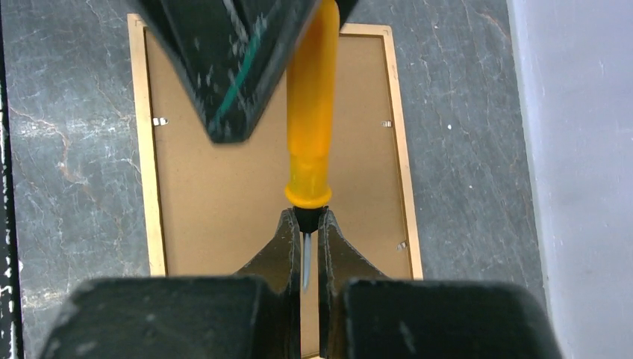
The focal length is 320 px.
**Question:** Estimate, in the real 3D scene, the distance from the point at (120, 212) to the point at (155, 194).
1. 25 mm
2. 47 mm
**Answer:** 2

**Question:** Now find how far the point at (41, 177) is from the point at (419, 136).
1. 471 mm
2. 286 mm
3. 1272 mm
4. 774 mm
**Answer:** 1

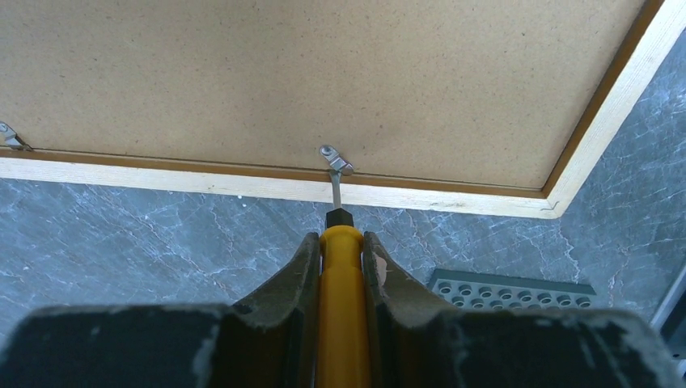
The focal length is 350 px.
**Question:** Estimate, in the real 3D scene, the distance from the point at (509, 259) to the point at (340, 322).
1. 63 mm
2. 206 mm
3. 35 mm
4. 114 mm
**Answer:** 2

**Question:** Now find how far the point at (40, 67) is from the point at (332, 303).
1. 180 mm
2. 111 mm
**Answer:** 1

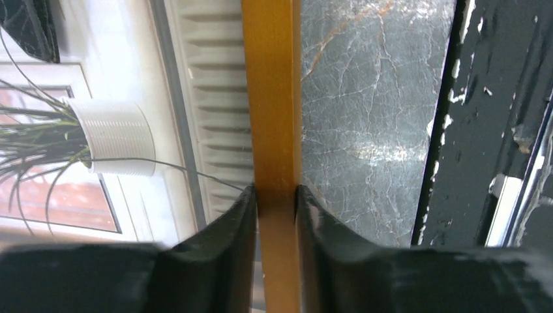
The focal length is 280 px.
**Question:** Estimate, in the real 3D scene, the distance from the point at (220, 188) to the point at (134, 297).
1. 184 mm
2. 564 mm
3. 267 mm
4. 388 mm
**Answer:** 1

**Question:** Now find how far the point at (236, 177) is from the point at (231, 272).
1. 141 mm
2. 568 mm
3. 282 mm
**Answer:** 1

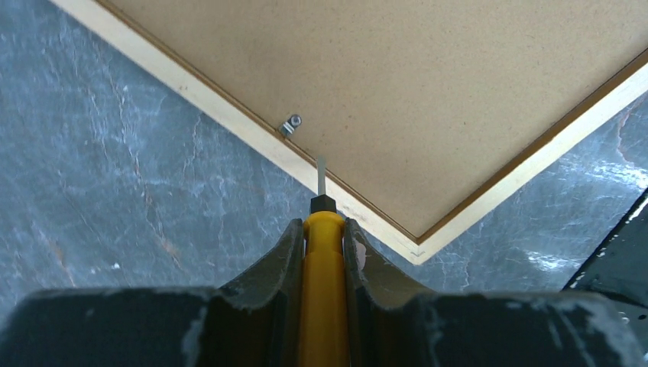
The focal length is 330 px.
**Question:** Estimate, in the real 3D scene, the distance from the point at (500, 99) to the point at (170, 137).
1. 116 mm
2. 62 mm
3. 33 mm
4. 216 mm
**Answer:** 4

**Question:** Now find how far the point at (281, 221) is from the point at (204, 106).
1. 727 mm
2. 199 mm
3. 380 mm
4. 104 mm
**Answer:** 4

